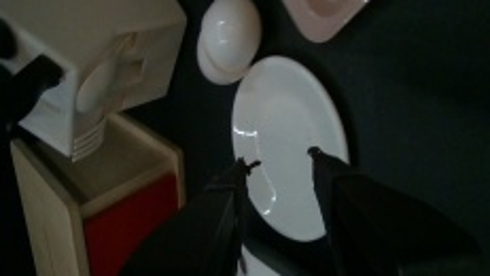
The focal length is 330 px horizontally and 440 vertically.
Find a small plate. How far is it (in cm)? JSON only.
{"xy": [289, 117], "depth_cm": 22.6}
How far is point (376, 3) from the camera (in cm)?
17.5
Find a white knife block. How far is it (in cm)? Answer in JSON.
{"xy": [96, 26], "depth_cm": 23.0}
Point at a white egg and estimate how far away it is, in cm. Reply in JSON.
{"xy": [228, 32], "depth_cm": 20.8}
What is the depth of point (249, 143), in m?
0.253
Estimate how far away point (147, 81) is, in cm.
28.3
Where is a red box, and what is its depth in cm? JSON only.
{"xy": [75, 228], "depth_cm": 26.3}
